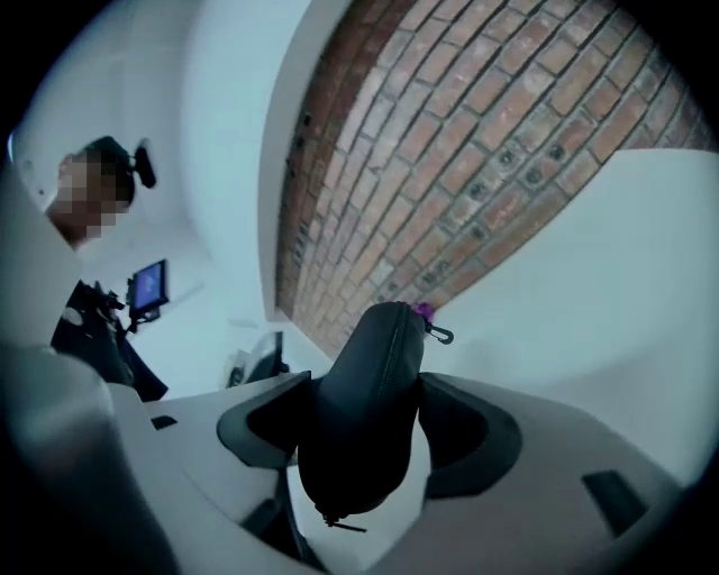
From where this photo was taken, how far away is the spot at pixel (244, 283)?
103.9 centimetres

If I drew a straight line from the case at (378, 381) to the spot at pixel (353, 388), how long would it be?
1.5 centimetres

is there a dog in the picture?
no, there's no dog

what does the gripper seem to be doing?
holding a dark zippered case

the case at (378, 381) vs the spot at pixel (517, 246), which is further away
The spot at pixel (517, 246)

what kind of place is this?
indoors, a room with white and brick walls

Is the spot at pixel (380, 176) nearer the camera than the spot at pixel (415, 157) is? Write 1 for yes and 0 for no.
0

